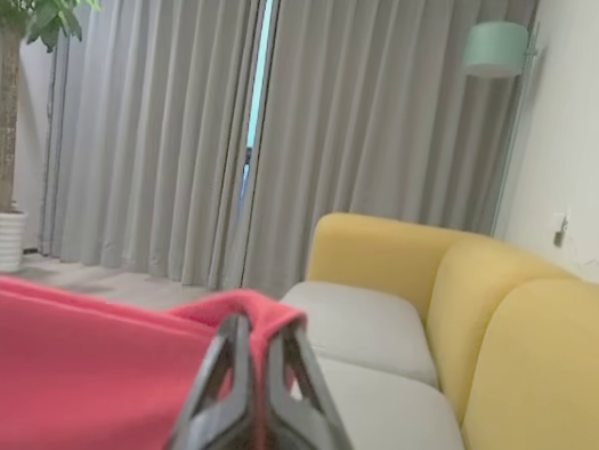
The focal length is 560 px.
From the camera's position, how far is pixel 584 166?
75.48 inches

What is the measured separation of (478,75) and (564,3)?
489mm

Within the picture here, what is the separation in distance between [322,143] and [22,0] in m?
1.809

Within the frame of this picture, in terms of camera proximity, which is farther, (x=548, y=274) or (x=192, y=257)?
(x=192, y=257)

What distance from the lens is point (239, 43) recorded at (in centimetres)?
356.7

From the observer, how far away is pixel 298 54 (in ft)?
11.567

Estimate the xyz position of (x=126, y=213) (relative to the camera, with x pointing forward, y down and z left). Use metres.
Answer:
(3.750, -0.082, 1.175)

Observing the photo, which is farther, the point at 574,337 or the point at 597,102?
the point at 597,102

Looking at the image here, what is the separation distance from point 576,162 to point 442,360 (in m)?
0.864

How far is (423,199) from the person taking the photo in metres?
3.424

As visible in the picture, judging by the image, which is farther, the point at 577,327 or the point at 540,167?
the point at 540,167

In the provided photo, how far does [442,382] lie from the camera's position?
156.6 cm

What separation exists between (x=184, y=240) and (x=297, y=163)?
0.889 metres

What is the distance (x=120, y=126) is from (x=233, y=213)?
95.8 centimetres

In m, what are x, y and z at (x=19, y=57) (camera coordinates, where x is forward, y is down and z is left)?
(3.102, -0.931, 1.554)

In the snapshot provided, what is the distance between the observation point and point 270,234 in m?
3.594

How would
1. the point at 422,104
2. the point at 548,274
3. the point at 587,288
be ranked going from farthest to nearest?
the point at 422,104
the point at 548,274
the point at 587,288

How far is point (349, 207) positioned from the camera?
3.496 metres

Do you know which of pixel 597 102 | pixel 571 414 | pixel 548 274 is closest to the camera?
pixel 571 414

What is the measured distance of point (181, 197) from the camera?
3662 millimetres

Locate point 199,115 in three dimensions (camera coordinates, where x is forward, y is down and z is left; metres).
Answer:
(3.632, -0.690, 0.644)

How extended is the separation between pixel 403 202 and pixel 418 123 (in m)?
0.459

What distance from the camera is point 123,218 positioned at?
12.321 feet
